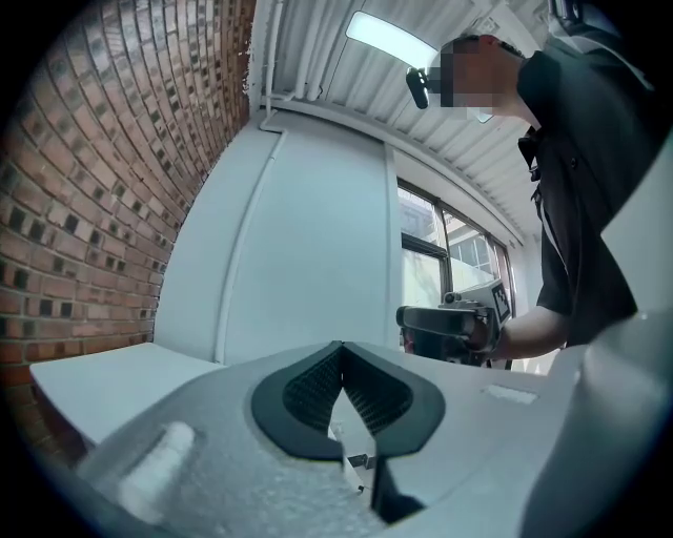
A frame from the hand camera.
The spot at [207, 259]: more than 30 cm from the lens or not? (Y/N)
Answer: Y
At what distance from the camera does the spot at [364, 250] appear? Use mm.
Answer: ~979 mm
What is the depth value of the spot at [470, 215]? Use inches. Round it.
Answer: ~81 in
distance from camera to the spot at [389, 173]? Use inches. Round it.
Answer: ~49 in
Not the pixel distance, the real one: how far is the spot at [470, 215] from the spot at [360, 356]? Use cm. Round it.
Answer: ~300 cm
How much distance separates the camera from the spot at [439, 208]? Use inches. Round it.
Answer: ~72 in
